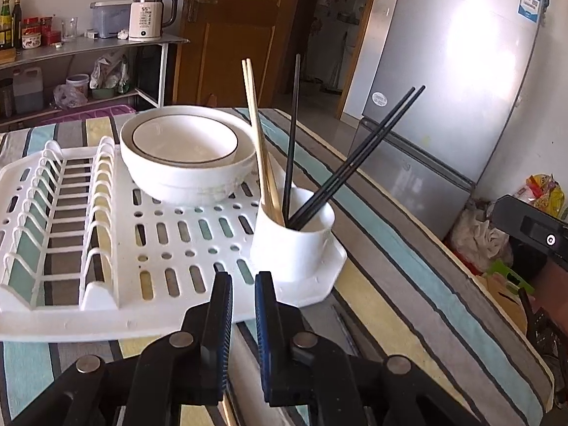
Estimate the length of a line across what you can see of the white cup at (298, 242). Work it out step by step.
Actual size ~ 6.8 cm
Edge pixels: (251, 245), (326, 241)
Apparent size = sqrt((326 - 251)**2 + (245 - 241)**2) = 75 px
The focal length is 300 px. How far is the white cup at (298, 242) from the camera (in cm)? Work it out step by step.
Distance = focal length * actual size / apparent size = 300 * 6.8 / 75 = 27.2 cm
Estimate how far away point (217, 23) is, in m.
1.382
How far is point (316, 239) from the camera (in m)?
0.244
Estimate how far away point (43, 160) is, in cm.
33.5
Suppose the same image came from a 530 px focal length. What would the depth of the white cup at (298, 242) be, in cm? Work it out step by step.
Distance = focal length * actual size / apparent size = 530 * 6.8 / 75 = 48.1 cm
